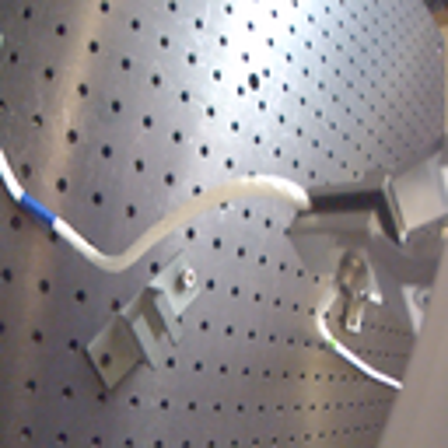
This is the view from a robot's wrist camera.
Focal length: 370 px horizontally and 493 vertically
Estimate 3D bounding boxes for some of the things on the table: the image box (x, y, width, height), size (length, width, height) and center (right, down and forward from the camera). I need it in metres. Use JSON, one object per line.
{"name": "metal bracket", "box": [88, 256, 112, 132], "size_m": [0.088, 0.032, 0.029], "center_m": [-0.048, 0.050, 0.241]}

